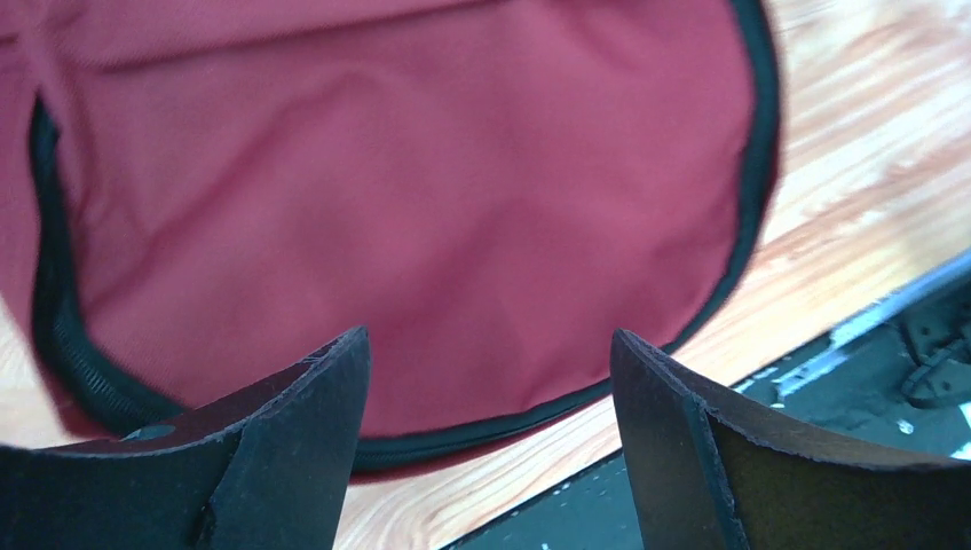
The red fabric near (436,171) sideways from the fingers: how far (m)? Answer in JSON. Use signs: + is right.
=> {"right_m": -0.022}
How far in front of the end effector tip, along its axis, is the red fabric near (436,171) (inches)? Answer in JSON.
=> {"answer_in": 3.2}
